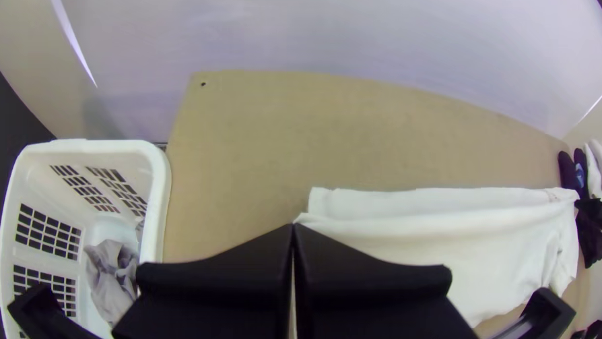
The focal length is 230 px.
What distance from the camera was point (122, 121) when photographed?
0.536 m

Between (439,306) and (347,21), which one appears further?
(347,21)

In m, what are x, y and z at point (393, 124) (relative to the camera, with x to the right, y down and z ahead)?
(0.122, -0.059, 0.286)

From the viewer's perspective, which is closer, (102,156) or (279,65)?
(102,156)

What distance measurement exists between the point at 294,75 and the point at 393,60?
0.235 metres

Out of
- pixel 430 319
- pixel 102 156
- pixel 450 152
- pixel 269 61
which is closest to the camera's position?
pixel 430 319

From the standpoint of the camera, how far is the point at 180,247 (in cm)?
19.2

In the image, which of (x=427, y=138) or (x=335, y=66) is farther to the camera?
(x=335, y=66)

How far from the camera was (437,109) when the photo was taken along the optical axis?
0.315m

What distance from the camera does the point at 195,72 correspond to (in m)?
0.292

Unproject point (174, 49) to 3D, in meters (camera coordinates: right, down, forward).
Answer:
(-0.245, -0.235, 0.359)

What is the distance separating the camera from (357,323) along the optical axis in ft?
0.119

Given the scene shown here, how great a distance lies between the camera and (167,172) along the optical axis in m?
0.213

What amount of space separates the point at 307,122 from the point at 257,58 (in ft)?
0.733

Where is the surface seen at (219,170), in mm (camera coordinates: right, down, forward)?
(-85, 1, 231)

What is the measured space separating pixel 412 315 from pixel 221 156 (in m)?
0.233

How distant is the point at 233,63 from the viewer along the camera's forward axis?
16.08 inches

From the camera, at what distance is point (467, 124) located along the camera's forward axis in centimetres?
31.4

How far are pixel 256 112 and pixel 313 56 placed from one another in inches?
8.35

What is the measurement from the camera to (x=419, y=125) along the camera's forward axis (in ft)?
0.962

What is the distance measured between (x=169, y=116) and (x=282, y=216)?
49.3 centimetres

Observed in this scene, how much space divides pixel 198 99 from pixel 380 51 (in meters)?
0.335

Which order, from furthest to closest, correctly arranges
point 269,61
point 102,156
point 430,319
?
point 269,61 → point 102,156 → point 430,319
